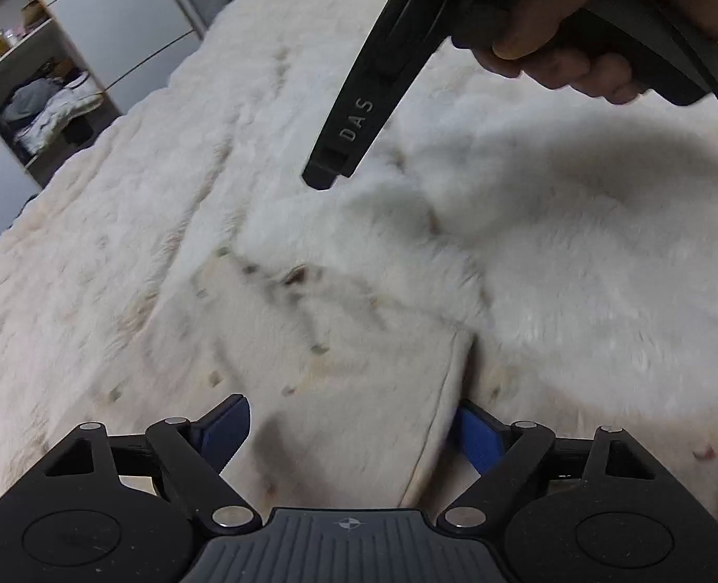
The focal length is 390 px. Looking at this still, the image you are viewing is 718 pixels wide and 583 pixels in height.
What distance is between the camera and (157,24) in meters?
1.465

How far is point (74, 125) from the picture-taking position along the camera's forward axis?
4.689ft

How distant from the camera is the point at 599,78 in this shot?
13.2cm

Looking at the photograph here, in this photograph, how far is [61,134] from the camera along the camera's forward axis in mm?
1397

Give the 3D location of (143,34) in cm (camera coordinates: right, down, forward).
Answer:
(-107.7, -132.7, 144.7)

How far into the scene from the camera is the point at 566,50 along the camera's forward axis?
127 millimetres

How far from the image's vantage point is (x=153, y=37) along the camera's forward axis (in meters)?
1.487

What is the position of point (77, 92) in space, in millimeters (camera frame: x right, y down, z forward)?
(-1365, -1001, 1367)

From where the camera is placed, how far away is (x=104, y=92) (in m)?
1.452

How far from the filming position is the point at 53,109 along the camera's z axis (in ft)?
4.307

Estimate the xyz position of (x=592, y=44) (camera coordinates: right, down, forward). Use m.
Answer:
(0.101, -0.108, 0.121)

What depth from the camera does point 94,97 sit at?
1.417m
